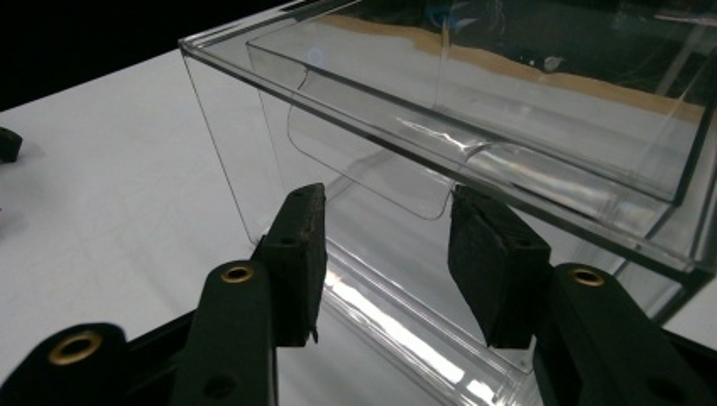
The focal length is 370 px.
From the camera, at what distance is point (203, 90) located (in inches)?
5.37

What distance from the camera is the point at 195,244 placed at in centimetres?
21.0

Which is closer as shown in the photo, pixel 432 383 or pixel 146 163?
pixel 432 383

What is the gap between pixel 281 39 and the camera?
150 mm

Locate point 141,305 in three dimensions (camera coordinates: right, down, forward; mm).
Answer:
(-108, 51, 183)

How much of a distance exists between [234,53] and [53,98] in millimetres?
328

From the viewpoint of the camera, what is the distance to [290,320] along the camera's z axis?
0.079 meters

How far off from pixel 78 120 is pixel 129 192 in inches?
5.01

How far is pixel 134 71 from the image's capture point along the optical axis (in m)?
0.381

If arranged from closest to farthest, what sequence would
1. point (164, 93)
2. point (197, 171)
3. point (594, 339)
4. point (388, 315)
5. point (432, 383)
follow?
point (594, 339)
point (432, 383)
point (388, 315)
point (197, 171)
point (164, 93)

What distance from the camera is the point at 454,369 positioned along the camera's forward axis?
156mm

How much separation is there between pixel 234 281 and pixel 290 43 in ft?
0.386

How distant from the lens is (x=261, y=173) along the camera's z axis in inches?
6.85

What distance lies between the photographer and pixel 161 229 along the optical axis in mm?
220

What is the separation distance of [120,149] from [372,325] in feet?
0.789

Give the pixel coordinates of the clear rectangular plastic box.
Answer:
(472, 144)

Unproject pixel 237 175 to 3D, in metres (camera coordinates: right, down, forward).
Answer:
(-0.055, -0.013, 0.169)

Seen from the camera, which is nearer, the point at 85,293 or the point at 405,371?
the point at 405,371
